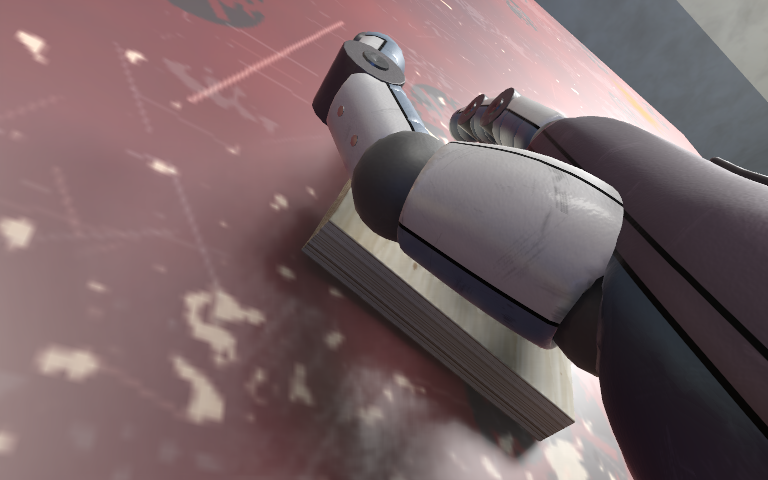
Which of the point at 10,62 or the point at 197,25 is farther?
the point at 197,25

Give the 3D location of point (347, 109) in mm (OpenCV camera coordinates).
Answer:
(-7, -24, 102)

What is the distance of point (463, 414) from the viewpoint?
134 mm

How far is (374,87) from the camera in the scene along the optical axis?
0.334 feet

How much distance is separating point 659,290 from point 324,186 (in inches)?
4.23

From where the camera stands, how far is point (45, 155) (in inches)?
4.07

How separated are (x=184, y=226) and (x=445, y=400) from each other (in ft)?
0.231

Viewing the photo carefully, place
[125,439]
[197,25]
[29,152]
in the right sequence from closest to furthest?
[125,439], [29,152], [197,25]

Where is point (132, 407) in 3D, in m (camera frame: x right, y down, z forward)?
(-0.038, 0.025, 0.085)

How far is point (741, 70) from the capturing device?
6.515 ft

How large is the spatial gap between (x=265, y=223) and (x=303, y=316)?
0.99 inches

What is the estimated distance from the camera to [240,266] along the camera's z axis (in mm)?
117

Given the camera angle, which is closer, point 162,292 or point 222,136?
point 162,292

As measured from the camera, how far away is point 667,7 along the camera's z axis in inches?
70.33

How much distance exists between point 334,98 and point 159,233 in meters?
0.043

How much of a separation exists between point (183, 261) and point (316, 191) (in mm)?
51

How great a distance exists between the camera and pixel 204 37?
0.165m

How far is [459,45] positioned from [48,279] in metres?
0.316

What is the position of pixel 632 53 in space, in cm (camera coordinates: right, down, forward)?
(83.1, -62.4, 189.0)

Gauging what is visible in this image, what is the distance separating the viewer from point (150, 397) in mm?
88

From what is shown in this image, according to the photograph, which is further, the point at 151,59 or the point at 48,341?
the point at 151,59

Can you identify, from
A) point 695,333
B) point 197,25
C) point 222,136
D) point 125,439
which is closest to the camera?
point 695,333

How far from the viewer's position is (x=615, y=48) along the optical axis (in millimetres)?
1870
